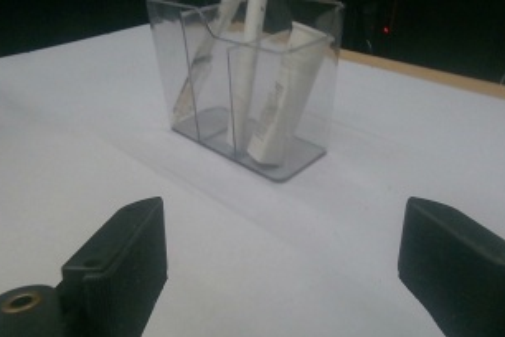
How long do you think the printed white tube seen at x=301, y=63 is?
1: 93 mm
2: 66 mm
1: 93 mm

